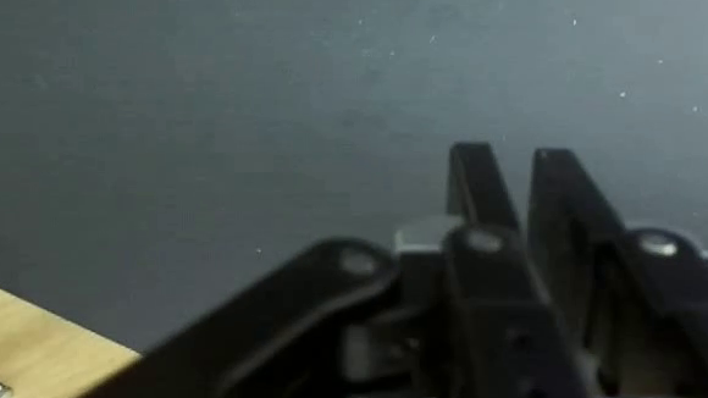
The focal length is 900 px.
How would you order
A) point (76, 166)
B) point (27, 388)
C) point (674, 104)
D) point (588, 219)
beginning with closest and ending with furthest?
point (588, 219), point (674, 104), point (76, 166), point (27, 388)

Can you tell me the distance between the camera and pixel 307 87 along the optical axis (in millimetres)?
617

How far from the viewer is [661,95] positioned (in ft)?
1.86

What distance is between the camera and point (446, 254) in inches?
4.96

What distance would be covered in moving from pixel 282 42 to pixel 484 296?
51.6cm

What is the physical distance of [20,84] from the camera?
66.5cm

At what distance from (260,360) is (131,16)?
22.28 inches

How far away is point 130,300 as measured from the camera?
2.323 ft

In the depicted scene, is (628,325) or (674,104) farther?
(674,104)

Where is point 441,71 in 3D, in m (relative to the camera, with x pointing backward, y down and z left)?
(-0.593, -0.086, -0.058)

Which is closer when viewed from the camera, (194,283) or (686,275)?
(686,275)

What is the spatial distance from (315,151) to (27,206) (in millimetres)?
239

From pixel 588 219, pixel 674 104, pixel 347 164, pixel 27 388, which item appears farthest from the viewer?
pixel 27 388

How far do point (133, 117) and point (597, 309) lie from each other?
22.03 inches

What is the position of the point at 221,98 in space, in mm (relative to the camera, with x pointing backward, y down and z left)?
(-634, -72, 94)

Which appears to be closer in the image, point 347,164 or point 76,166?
point 347,164

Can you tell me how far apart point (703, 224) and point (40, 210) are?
483mm

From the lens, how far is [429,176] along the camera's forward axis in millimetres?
620

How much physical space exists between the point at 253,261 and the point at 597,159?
26.0 centimetres

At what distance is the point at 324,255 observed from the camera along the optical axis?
0.12 metres

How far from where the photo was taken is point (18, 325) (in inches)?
68.17

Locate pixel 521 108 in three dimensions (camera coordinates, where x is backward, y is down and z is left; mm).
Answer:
(-589, -61, -111)

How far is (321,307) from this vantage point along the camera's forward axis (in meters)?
0.11
